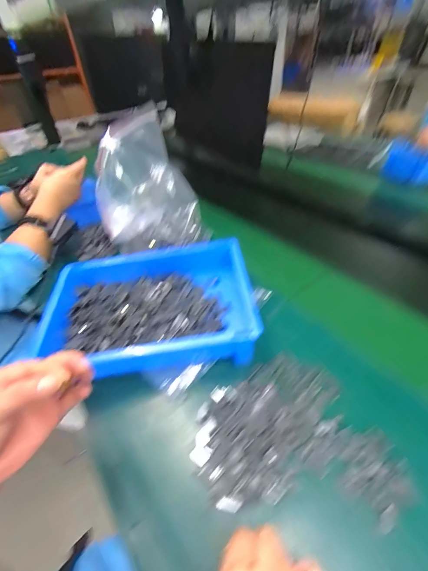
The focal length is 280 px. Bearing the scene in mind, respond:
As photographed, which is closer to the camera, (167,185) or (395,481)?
(395,481)

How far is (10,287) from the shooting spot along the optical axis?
52.4cm

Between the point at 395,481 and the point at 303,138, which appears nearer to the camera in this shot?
the point at 395,481

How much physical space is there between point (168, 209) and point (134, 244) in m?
0.090

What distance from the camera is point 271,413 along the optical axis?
32.8 centimetres

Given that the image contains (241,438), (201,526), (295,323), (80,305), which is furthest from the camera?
(80,305)

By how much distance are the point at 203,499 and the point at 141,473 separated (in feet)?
0.252

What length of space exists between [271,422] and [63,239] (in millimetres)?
537

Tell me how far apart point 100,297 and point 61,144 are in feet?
3.660

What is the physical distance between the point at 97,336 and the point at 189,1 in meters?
0.815

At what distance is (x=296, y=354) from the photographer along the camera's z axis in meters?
0.388

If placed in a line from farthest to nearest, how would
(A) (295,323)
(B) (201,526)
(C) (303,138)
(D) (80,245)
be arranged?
(C) (303,138), (D) (80,245), (A) (295,323), (B) (201,526)

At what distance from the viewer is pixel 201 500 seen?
0.934ft

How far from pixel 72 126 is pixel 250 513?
6.183ft

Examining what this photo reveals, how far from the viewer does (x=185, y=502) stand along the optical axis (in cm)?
28.6

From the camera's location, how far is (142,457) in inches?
12.80

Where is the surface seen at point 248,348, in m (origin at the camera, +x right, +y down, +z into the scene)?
(0.048, 0.090, 0.394)

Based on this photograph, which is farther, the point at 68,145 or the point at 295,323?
the point at 68,145

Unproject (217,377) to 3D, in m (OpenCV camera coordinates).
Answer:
(0.004, 0.126, 0.381)

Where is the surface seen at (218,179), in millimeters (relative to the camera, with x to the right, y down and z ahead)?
(16, -382, 998)

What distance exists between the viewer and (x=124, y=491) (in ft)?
0.986

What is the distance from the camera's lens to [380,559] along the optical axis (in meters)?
0.242

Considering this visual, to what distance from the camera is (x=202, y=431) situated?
0.329 m
